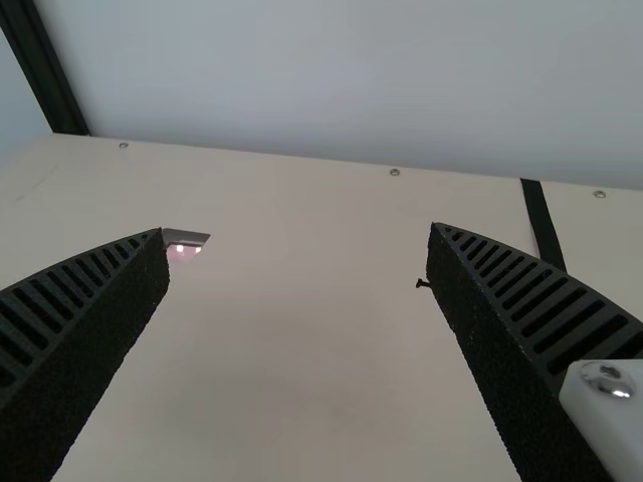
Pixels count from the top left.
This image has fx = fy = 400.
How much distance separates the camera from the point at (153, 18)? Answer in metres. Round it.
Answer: From the viewpoint of this photo, the point at (153, 18) is 0.56 metres away.
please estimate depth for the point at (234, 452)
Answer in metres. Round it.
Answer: From where the picture was taken, the point at (234, 452) is about 0.27 metres away.
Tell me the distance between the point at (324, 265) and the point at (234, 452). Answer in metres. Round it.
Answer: The distance of the point at (324, 265) from the point at (234, 452) is about 0.19 metres.
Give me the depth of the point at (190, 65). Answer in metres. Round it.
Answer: In camera coordinates, the point at (190, 65) has a depth of 0.59 metres.
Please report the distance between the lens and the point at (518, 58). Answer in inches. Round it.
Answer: The point at (518, 58) has a depth from the camera of 19 inches.
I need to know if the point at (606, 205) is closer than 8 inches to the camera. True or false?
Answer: false
